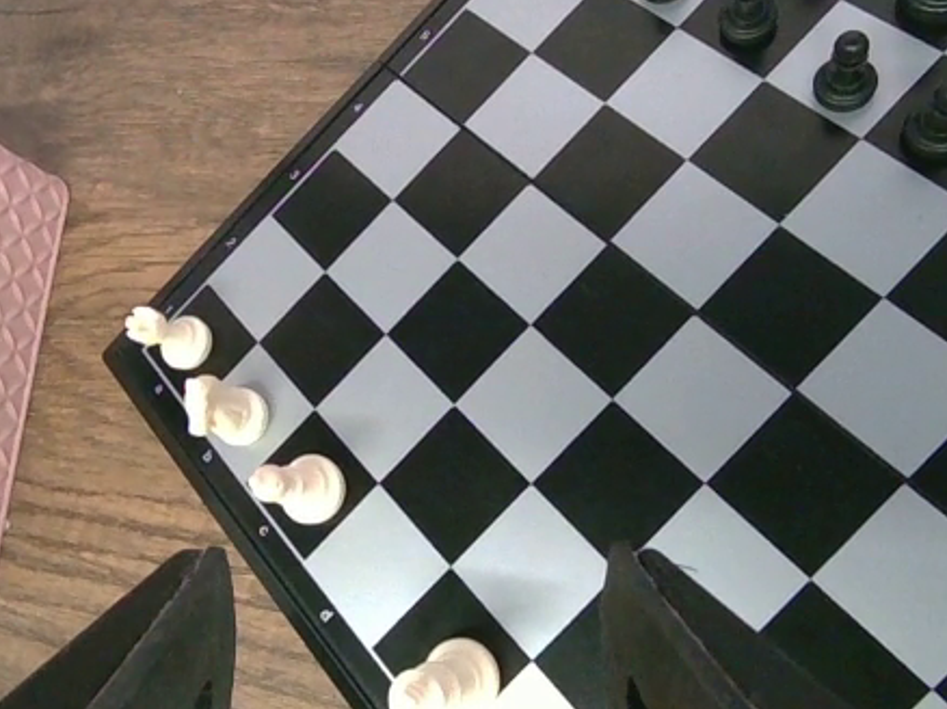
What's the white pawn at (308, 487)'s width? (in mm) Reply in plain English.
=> A grasp on the white pawn at (308, 487) requires a jaw opening of about 18 mm.
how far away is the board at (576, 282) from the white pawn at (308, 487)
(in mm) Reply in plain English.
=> The distance separating the white pawn at (308, 487) and the board at (576, 282) is roughly 96 mm.
